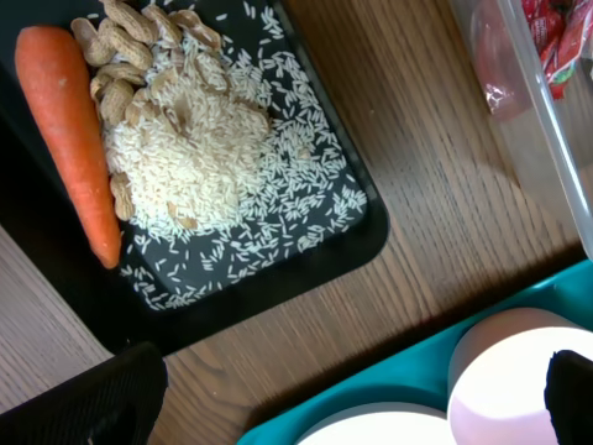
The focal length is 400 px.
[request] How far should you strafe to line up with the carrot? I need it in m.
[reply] Left: 0.151 metres.
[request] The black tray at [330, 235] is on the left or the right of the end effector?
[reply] Left.
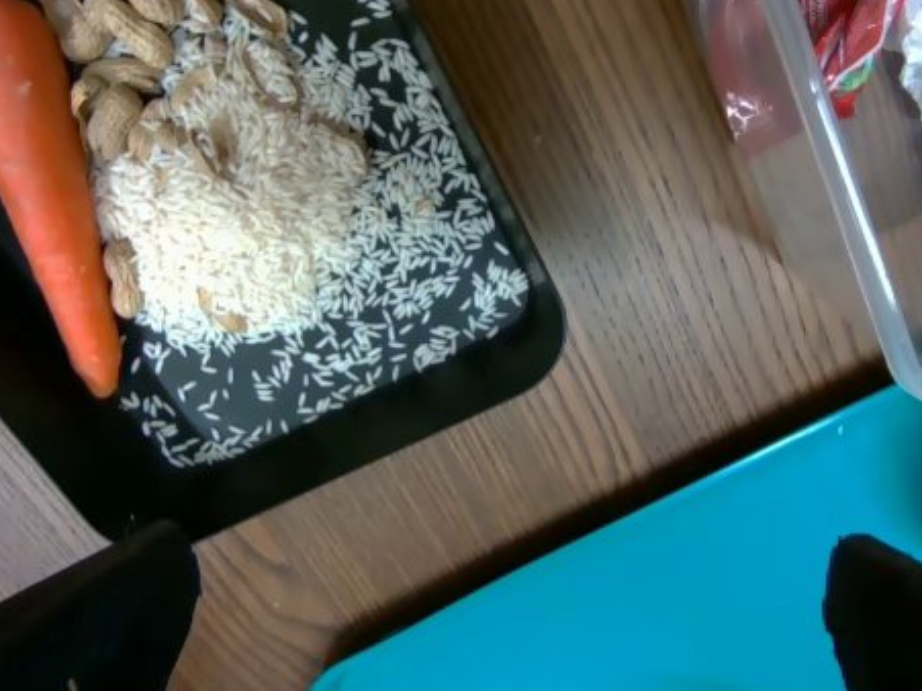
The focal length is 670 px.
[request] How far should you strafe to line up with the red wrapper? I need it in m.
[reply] Right: 0.100 metres.
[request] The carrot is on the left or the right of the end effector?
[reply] Left.
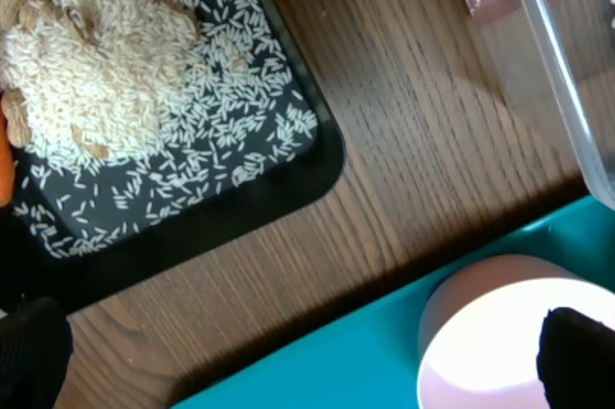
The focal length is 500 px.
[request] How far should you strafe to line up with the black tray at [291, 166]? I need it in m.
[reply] Left: 0.007 metres.
